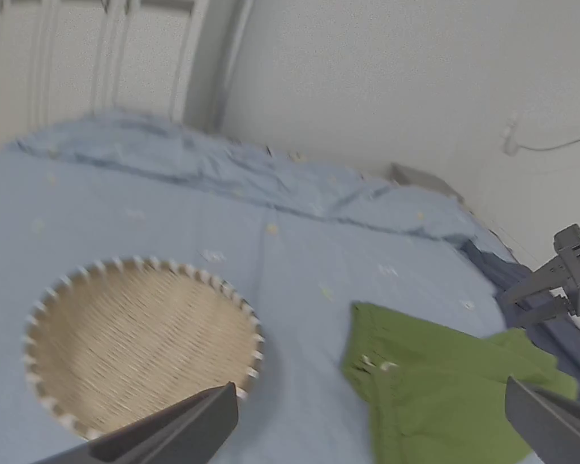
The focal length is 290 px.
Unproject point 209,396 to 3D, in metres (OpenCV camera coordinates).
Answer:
(-0.028, 0.051, 0.087)

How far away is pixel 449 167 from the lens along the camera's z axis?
1822mm

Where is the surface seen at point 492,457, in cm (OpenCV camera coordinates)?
(26.2, 32.5, 27.9)

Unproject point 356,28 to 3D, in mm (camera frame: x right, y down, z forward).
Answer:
(321, -1182, 1478)

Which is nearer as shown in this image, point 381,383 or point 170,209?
point 381,383

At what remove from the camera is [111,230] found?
583 mm

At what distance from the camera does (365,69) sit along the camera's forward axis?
1.59 metres

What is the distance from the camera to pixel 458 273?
0.76 metres

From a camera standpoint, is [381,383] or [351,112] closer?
[381,383]

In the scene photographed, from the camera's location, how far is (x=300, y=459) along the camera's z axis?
0.29 m

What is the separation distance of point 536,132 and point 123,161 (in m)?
1.63

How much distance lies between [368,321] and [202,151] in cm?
71.7

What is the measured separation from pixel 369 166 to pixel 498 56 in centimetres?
112.3

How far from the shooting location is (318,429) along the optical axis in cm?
32.8

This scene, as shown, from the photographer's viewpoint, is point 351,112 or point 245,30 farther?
point 351,112

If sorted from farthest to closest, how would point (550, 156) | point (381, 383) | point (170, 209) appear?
point (550, 156), point (170, 209), point (381, 383)

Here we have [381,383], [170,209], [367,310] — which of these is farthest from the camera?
[170,209]

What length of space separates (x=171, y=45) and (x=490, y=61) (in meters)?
1.86

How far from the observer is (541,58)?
3.286ft

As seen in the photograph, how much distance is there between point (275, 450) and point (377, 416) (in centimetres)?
13.1

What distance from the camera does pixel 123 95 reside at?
1.22m

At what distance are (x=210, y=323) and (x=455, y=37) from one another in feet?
6.60

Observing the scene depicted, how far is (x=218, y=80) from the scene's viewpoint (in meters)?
1.63
